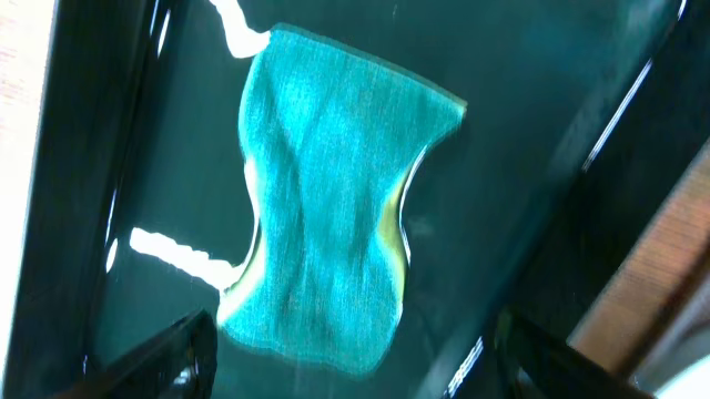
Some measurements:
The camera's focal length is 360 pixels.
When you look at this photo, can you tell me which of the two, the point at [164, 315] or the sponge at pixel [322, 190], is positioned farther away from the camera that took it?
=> the point at [164, 315]
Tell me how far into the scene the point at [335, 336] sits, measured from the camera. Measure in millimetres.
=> 136 millimetres
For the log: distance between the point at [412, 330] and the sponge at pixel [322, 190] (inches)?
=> 3.5 inches
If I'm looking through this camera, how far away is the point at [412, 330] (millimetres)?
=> 169 millimetres
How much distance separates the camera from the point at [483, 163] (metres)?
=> 0.145 metres
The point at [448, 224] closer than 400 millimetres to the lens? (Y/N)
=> Y
